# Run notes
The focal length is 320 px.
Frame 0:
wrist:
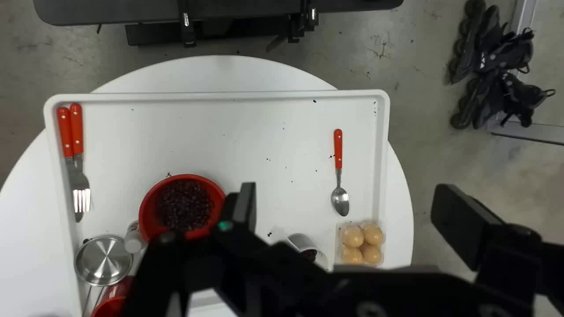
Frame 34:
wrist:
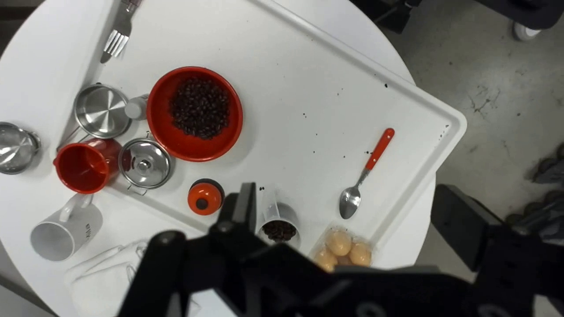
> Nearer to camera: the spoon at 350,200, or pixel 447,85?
the spoon at 350,200
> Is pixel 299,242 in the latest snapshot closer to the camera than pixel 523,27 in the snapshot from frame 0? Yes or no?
yes
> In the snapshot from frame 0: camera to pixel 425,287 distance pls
9.1 cm
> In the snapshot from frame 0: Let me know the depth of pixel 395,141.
156.9 cm
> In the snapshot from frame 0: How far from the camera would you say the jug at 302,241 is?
70.2 cm
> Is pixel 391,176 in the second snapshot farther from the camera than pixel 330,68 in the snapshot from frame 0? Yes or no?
no
